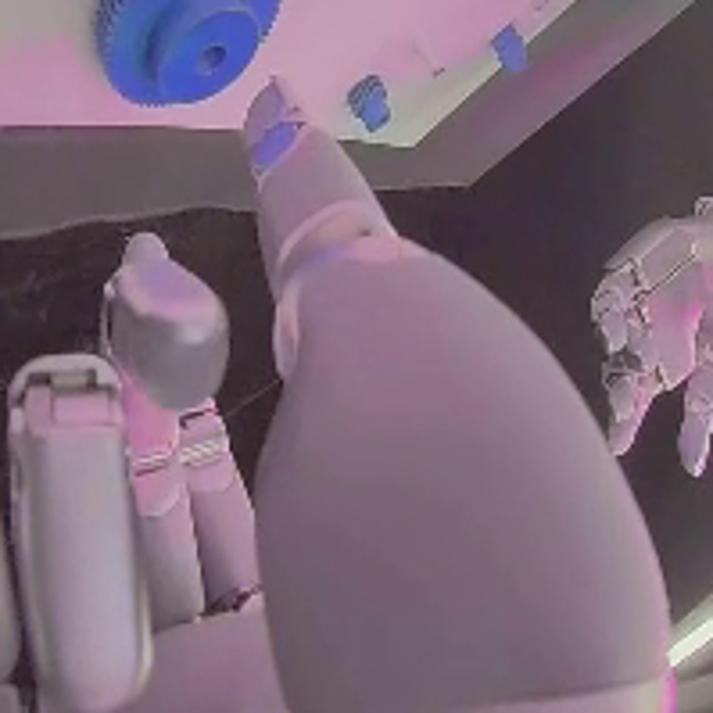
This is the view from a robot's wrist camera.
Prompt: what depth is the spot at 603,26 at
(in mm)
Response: About 426 mm.

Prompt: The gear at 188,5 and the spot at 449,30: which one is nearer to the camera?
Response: The gear at 188,5.

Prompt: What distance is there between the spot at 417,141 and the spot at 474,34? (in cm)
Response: About 14.0 cm.

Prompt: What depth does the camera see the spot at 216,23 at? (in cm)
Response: About 12.1 cm.

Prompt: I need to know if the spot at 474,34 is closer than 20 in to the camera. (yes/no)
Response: Yes.

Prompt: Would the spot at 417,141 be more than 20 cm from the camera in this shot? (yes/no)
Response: Yes.

